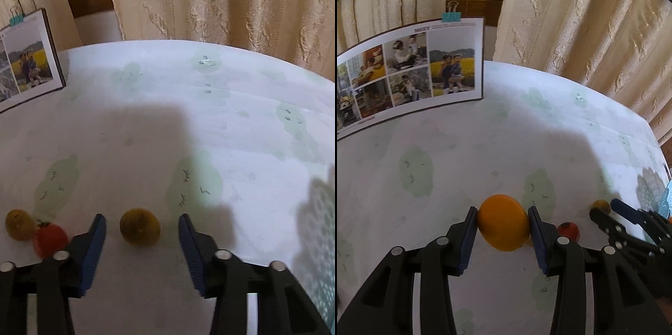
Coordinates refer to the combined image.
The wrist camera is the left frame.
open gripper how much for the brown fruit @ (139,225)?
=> It measures about 1.0 inches.
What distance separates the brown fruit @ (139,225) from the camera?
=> Roughly 4.5 inches from the viewpoint.
